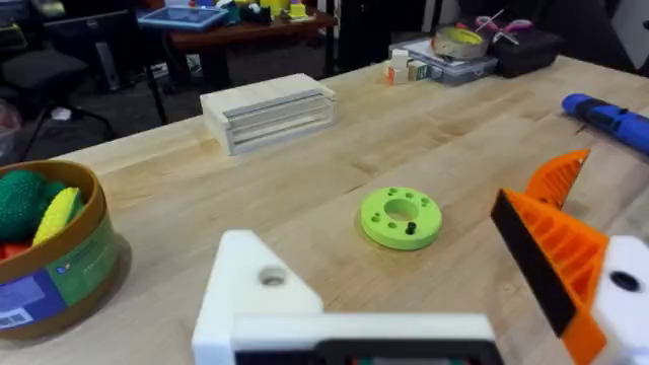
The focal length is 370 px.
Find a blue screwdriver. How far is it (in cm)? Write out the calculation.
Position in the image: (608, 115)
Edge pixels: (603, 132), (616, 106)
Size in pixels = sqrt((616 - 603)^2 + (132 - 106)^2) = 29 px
True size ≈ 4.3 cm
Depth = focal length * true size / size in pixels = 370 * 4.3 / 29 = 54.9 cm
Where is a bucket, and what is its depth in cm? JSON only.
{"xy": [42, 252], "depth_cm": 26.4}
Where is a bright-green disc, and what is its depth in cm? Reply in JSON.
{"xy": [400, 215], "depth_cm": 42.7}
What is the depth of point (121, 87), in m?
2.859
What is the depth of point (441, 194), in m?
0.462
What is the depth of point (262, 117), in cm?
54.7
